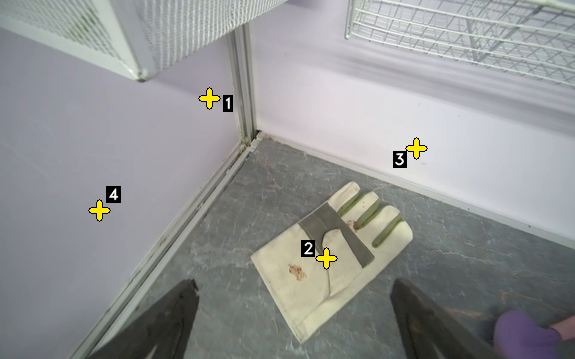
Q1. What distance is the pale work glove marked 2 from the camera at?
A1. The distance from the camera to the pale work glove marked 2 is 32.1 centimeters.

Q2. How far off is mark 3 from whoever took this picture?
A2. Relative to the camera, mark 3 sits at a depth of 39.9 centimeters.

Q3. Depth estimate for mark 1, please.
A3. Mark 1 appears at a camera distance of 37.5 centimeters.

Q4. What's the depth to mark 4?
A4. In this image, the depth of mark 4 is roughly 24.8 centimeters.

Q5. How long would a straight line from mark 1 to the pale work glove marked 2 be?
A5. The direct distance between mark 1 and the pale work glove marked 2 works out to 33.6 centimeters.

